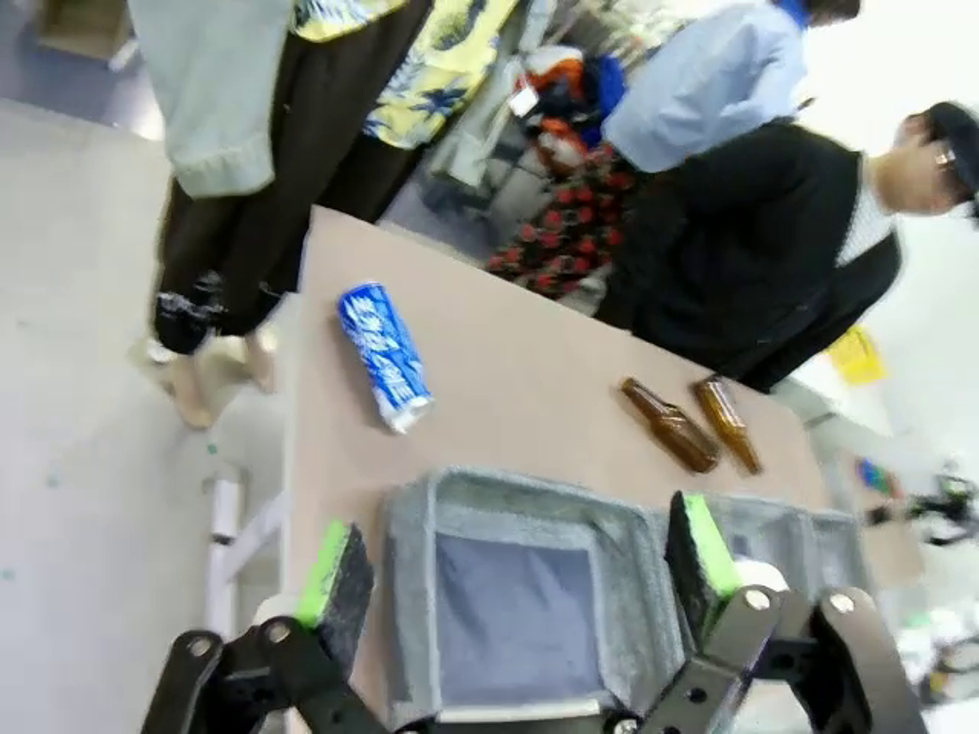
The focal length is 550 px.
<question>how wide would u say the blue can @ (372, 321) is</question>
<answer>4.9 cm</answer>
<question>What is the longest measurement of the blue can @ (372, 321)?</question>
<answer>13.7 cm</answer>
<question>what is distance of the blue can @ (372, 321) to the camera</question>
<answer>49.9 cm</answer>
